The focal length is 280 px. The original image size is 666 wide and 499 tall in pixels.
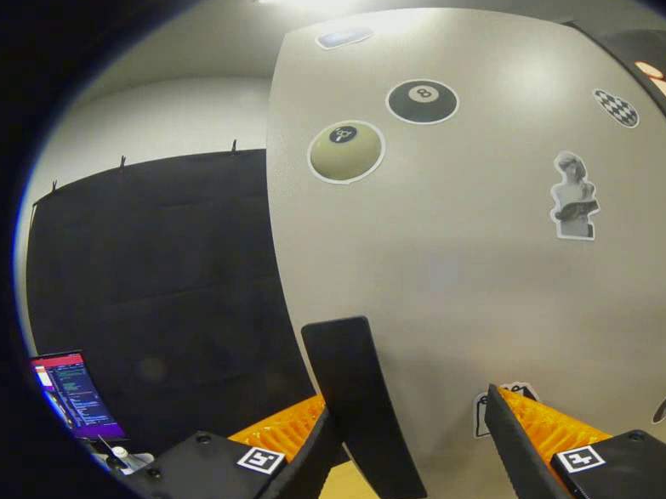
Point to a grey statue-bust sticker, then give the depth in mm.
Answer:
(576, 196), 124 mm

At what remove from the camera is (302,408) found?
11.7 centimetres

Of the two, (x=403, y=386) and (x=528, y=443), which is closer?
(x=528, y=443)

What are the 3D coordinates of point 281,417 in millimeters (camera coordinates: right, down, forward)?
(-31, 86, 107)

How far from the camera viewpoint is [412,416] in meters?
0.130

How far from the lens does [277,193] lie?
0.169 metres

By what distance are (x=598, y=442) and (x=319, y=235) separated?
0.564 ft

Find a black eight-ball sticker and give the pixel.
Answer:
(422,101)

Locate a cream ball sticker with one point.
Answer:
(344, 151)

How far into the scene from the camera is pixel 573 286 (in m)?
0.116

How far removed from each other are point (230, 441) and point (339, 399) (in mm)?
58

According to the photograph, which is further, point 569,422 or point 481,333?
point 481,333

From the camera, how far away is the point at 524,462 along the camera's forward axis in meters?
0.052

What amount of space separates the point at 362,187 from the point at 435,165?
4.5 cm

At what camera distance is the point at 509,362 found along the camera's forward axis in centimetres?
12.0

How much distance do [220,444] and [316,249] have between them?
12.1 cm

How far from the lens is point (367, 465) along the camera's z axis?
0.103m

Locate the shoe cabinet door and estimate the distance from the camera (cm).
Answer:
(485, 288), 13.1 cm

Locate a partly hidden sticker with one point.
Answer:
[481, 408]

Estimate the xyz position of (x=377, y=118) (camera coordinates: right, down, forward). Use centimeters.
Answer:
(2.1, -9.9, 16.4)

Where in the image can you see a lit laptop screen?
[74, 396]

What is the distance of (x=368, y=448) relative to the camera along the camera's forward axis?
4.12 inches

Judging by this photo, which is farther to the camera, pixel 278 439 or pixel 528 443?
pixel 278 439
